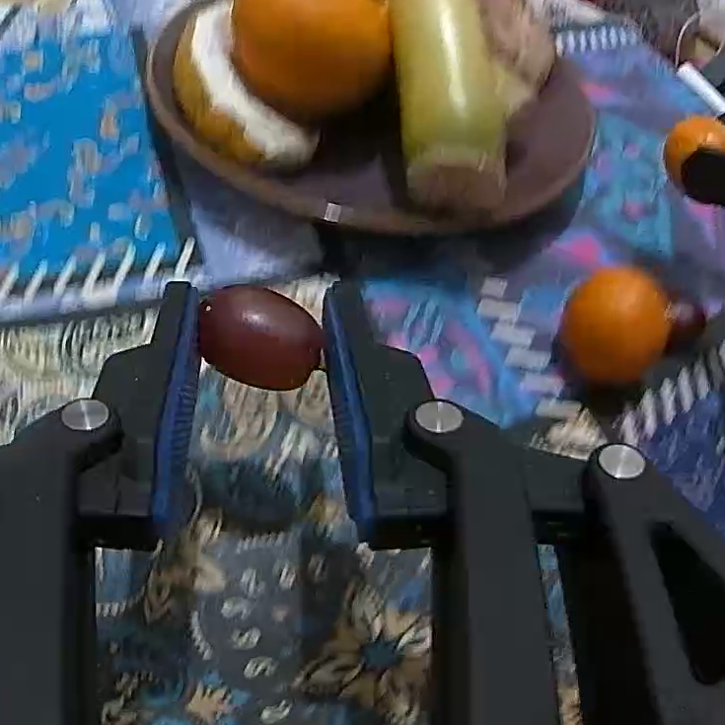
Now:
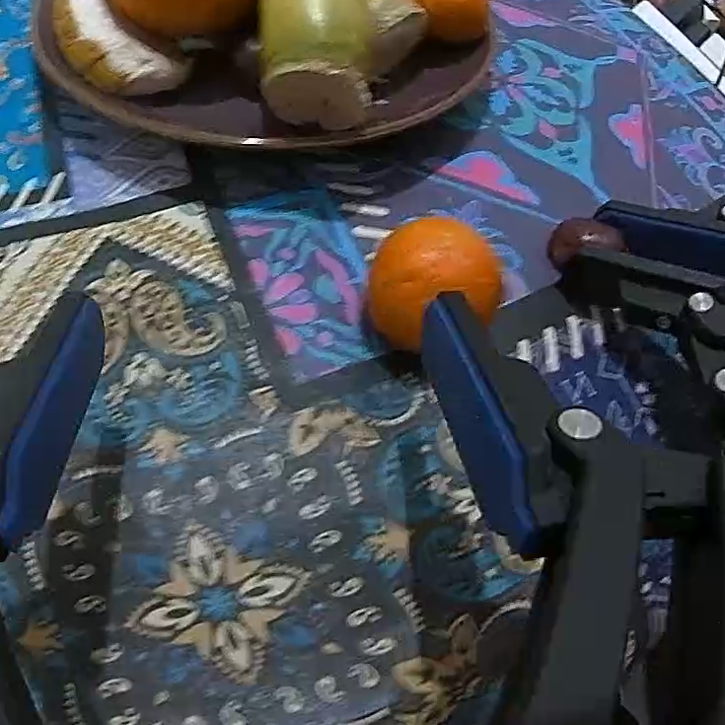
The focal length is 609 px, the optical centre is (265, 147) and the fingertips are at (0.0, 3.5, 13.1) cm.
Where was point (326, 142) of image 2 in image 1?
[460, 226]
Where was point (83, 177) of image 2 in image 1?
[215, 247]
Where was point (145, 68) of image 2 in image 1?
[281, 143]
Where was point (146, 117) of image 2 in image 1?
[285, 192]
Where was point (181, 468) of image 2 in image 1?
[341, 534]
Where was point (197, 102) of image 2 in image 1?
[320, 176]
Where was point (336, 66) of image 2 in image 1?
[483, 154]
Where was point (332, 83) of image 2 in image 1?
[478, 171]
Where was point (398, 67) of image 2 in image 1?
[509, 148]
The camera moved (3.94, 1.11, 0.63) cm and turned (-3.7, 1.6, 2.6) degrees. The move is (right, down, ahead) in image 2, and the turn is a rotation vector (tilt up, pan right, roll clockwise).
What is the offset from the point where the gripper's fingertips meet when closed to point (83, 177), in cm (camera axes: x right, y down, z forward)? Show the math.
Match in image 1: (215, 247)
Lens distortion: small
Without the rotation = (215, 247) rotated by (3.7, -1.6, -2.6) degrees = (202, 210)
Shift in x = 202 - 83 = 119 px
Pixels from centre = 202 - 265 = -63 px
Depth = (focal length * move right - pixels from centre * move ahead) / shift = (609 * 3.94 - (-63) * 0.63) / 119 = (2399.46 - (-39.69)) / 119 = 2439.15 / 119 = 20.5 cm
Right of the camera ~ -6.3 cm
Down from the camera ~ 1.0 cm
Offset = (right, down, depth) - fingertips = (-6.3, 1.0, 20.5) - (0.0, 3.5, 13.1) = (-6.3, -2.5, 7.4) cm
Would the fingertips close on that exact spot? no
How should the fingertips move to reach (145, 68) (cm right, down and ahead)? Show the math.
Match in image 1: (281, 143)
Lens distortion: small
Without the rotation = (281, 143) rotated by (3.7, -1.6, -2.6) degrees = (263, 103)
Shift in x = 263 - 145 = 118 px
Pixels from centre = 263 - 265 = -2 px
Depth = (focal length * move right - pixels from centre * move ahead) / shift = (609 * 3.94 - (-2) * 0.63) / 118 = (2399.46 - (-1.26)) / 118 = 2400.72 / 118 = 20.3 cm
Right of the camera = (x - centre x) * depth / focal length = (145 - 265) * 20.3 / 609 = -4.0 cm
Down from the camera = (y - centre y) * depth / focal length = (68 - 147) * 20.3 / 609 = -2.6 cm
Offset = (right, down, depth) - fingertips = (-4.0, -2.6, 20.3) - (0.0, 3.5, 13.1) = (-4.0, -6.1, 7.2) cm
Would the fingertips close on that exact spot? no
